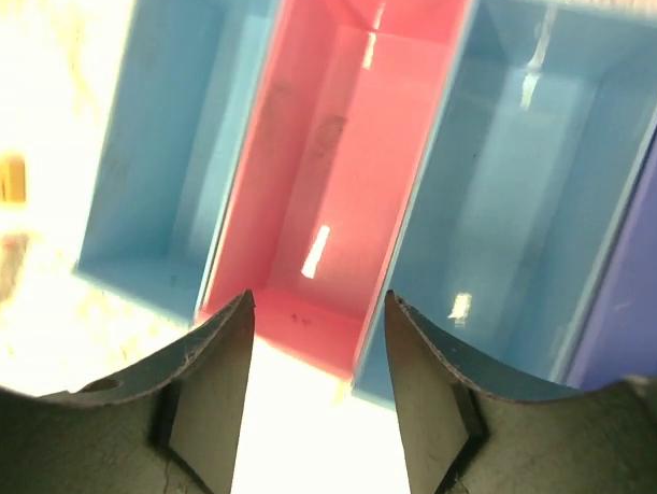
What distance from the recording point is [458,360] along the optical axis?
0.285 ft

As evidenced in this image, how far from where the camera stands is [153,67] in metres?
0.206

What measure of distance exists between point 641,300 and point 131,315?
0.302 meters

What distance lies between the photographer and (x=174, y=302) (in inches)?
7.89

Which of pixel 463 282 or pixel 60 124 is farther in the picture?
pixel 60 124

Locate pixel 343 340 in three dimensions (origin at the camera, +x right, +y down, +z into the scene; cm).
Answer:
(0.7, 4.5, 20.1)

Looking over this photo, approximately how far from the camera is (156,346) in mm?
283

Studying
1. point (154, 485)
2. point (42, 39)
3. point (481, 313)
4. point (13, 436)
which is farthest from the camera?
point (42, 39)

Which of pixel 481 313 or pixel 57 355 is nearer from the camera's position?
pixel 481 313

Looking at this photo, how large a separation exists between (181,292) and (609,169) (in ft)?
0.662

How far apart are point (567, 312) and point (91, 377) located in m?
0.303

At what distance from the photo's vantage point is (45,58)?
289 mm

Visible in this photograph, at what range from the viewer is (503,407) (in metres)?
0.051

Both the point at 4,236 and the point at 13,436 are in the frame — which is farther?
the point at 4,236

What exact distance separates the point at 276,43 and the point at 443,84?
0.233 ft

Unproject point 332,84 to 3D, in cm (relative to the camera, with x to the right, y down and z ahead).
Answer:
(0.2, -9.2, 23.8)

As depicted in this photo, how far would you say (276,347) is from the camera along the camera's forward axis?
0.577ft

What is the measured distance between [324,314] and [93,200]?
0.430ft

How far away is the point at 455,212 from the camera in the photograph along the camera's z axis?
0.228 meters

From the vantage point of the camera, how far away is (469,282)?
22.9 cm

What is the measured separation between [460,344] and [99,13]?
31.3cm

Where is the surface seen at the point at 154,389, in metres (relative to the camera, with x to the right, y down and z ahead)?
(-0.029, 0.024, 0.070)

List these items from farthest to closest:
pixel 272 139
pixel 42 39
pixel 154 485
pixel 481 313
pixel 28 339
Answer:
pixel 28 339 > pixel 42 39 > pixel 481 313 > pixel 272 139 > pixel 154 485
